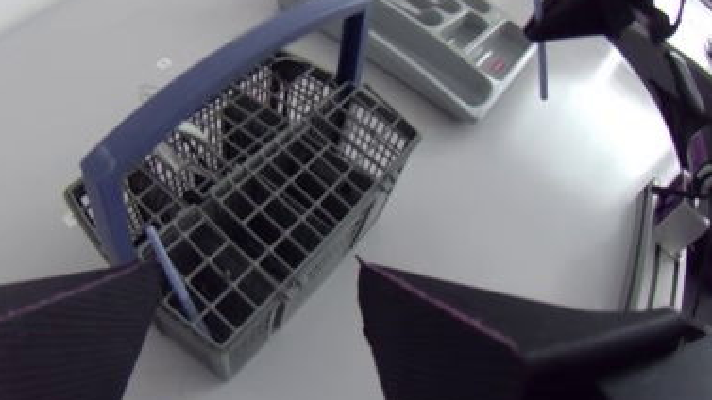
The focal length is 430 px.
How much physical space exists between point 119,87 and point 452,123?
0.405 meters

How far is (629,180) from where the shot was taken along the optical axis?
545 millimetres

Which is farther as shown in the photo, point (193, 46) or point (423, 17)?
point (423, 17)

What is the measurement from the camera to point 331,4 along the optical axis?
0.229m

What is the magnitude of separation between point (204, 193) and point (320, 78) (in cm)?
14.6

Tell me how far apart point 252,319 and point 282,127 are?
14.2 cm

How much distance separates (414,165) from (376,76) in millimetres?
143

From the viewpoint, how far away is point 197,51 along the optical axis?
49.4cm

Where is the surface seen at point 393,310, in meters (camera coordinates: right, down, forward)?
(0.008, 0.022, 0.084)

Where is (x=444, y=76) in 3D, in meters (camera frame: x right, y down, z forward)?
(0.124, -0.163, 0.556)

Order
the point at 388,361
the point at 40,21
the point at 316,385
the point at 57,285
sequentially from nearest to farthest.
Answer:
the point at 57,285 → the point at 388,361 → the point at 316,385 → the point at 40,21

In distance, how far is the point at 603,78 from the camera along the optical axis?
690 millimetres

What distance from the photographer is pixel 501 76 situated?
593mm

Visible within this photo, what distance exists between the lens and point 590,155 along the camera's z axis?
550 mm

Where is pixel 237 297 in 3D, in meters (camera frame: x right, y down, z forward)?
(-0.064, 0.055, 0.225)

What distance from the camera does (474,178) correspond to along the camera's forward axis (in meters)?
0.474

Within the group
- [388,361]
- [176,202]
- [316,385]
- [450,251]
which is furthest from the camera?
[450,251]

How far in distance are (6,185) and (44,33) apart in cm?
27.9

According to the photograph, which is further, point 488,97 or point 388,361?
point 488,97

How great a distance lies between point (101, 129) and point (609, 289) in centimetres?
60.1

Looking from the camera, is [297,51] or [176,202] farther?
[297,51]

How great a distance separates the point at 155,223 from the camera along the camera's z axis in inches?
9.22

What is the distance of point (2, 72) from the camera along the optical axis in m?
0.407
